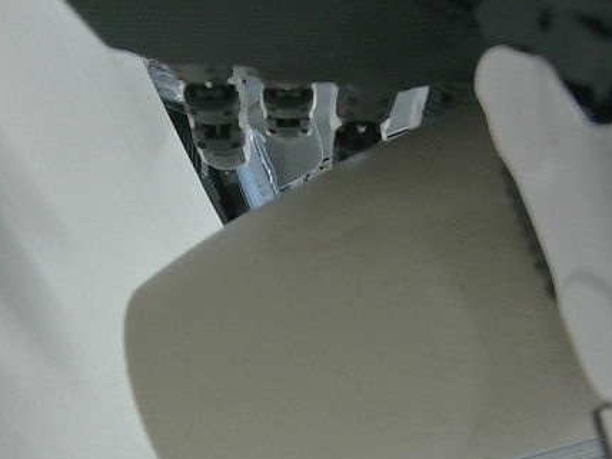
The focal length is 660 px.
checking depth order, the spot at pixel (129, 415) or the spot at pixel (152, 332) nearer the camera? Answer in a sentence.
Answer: Of the spot at pixel (129, 415) and the spot at pixel (152, 332), the shallower in depth is the spot at pixel (152, 332).
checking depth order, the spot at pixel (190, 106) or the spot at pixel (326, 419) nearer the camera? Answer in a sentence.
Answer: Of the spot at pixel (190, 106) and the spot at pixel (326, 419), the shallower in depth is the spot at pixel (326, 419).
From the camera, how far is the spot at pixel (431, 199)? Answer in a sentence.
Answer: The spot at pixel (431, 199) lies at roughly 10.9 centimetres from the camera.
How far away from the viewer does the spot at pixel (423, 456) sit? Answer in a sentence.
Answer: Measured from the camera, the spot at pixel (423, 456) is 11.2 centimetres away.
